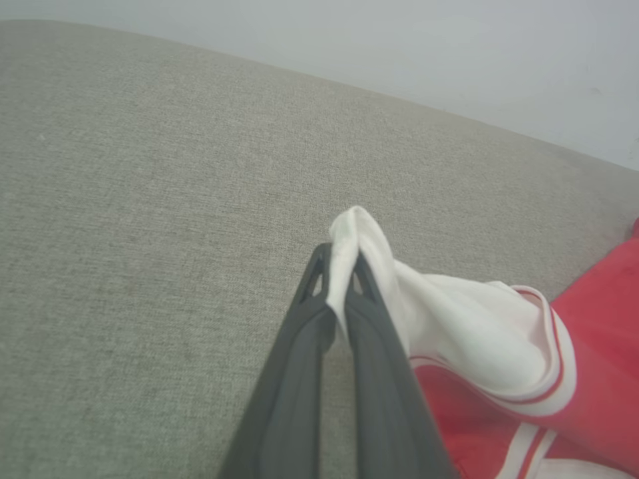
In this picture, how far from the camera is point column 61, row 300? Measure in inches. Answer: 6.1 in, roughly.
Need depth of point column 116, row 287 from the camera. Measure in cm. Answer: That's 16.4 cm.
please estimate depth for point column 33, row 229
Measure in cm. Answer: I'd say 17.4 cm.
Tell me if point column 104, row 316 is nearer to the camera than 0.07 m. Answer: no
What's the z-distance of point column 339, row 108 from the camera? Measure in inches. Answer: Close to 13.4 in.
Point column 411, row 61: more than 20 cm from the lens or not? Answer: yes
